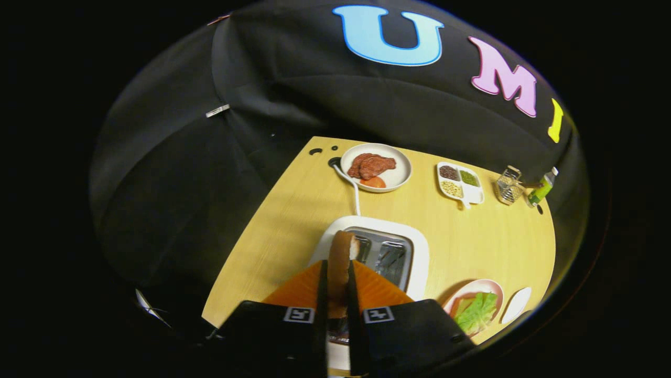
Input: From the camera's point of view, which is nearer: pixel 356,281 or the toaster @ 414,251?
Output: Pixel 356,281 sits closer.
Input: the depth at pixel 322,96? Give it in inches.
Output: Depth: 19.6 inches.
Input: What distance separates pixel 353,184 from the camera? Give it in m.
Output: About 0.428 meters from the camera.
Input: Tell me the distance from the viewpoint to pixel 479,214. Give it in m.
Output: I'd say 0.353 meters.
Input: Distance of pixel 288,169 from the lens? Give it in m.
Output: It's about 0.517 meters away.
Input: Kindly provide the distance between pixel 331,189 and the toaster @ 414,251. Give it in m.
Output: Approximately 0.315 meters.
